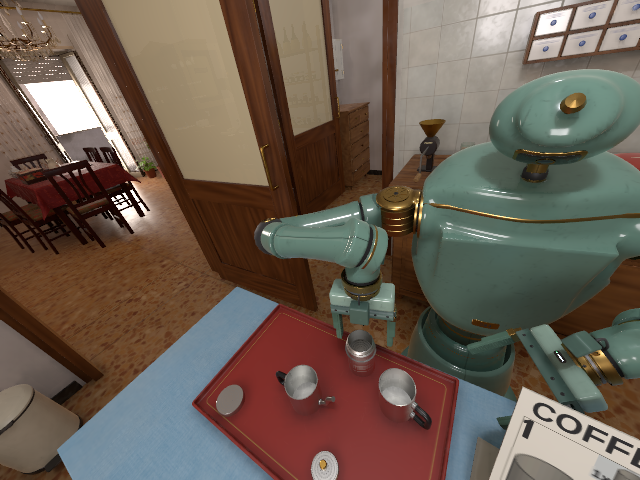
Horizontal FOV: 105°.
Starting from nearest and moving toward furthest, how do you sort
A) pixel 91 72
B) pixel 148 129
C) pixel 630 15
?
pixel 630 15 → pixel 148 129 → pixel 91 72

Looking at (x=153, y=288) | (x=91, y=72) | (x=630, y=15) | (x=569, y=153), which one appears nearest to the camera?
(x=569, y=153)

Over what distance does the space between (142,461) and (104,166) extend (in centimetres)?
396.2

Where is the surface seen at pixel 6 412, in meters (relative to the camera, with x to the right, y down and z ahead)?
(-1.349, 0.742, 1.051)

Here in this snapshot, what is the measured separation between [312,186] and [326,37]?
1437 mm

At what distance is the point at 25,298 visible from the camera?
2.36 metres

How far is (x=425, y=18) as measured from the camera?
1.22 metres

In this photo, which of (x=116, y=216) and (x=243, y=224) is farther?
(x=116, y=216)

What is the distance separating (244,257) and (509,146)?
66.47 inches

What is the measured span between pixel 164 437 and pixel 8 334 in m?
1.41

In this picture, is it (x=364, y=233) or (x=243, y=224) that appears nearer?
(x=364, y=233)

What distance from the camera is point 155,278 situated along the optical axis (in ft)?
7.68

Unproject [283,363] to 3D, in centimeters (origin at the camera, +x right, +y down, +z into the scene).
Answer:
(-9.1, 30.8, 61.0)

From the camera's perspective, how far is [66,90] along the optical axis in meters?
15.64

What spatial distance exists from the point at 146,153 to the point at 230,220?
5.60 m

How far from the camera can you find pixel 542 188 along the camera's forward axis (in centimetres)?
42.3

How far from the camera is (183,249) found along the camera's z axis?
8.904 ft

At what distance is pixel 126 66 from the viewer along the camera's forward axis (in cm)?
128.7

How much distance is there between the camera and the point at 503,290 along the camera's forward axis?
553mm

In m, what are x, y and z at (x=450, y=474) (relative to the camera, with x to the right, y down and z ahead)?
(0.221, 0.397, 0.413)

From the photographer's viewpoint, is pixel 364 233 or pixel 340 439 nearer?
pixel 364 233

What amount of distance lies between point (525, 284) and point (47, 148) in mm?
6761

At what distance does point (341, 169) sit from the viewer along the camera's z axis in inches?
125.27
